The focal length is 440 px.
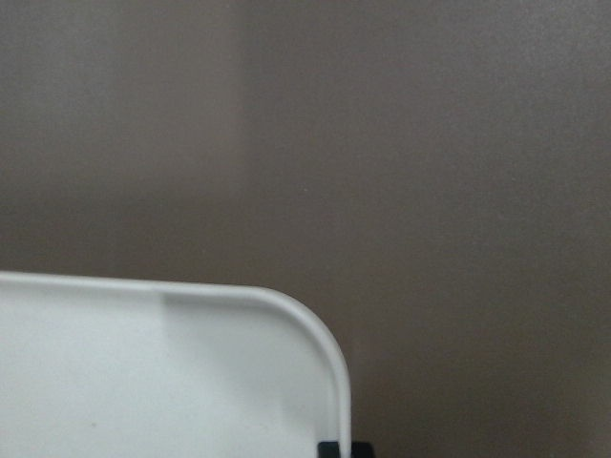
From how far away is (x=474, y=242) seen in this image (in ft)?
0.651

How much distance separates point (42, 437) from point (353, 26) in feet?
0.795

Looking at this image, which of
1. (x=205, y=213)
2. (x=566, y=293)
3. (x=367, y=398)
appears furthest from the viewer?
(x=205, y=213)

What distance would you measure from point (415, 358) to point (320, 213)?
0.082 m

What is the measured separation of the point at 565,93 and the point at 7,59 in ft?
1.086

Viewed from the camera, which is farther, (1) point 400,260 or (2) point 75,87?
(2) point 75,87

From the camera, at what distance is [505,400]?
19.3cm

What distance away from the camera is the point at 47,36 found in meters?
0.281

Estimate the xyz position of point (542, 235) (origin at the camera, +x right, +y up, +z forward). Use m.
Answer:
(0.102, -0.003, 0.190)

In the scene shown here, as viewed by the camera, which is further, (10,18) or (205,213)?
(10,18)

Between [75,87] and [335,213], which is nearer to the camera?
[335,213]

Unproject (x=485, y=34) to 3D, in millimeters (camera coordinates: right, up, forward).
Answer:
(81, 87, 199)

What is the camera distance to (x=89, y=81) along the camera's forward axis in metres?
0.269

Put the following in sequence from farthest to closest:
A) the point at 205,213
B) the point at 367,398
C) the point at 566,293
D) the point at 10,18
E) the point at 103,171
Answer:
1. the point at 10,18
2. the point at 103,171
3. the point at 205,213
4. the point at 367,398
5. the point at 566,293

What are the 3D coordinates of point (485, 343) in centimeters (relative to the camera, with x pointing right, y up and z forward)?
(7.9, -5.2, 19.6)

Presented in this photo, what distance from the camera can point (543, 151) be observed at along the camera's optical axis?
19.1cm

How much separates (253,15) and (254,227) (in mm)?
113

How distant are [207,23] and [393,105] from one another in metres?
0.115

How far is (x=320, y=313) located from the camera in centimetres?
22.0

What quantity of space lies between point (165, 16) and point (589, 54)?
21.6 cm

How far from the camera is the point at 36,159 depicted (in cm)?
28.1

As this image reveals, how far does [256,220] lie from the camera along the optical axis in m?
0.232

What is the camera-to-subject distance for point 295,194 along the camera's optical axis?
225 mm
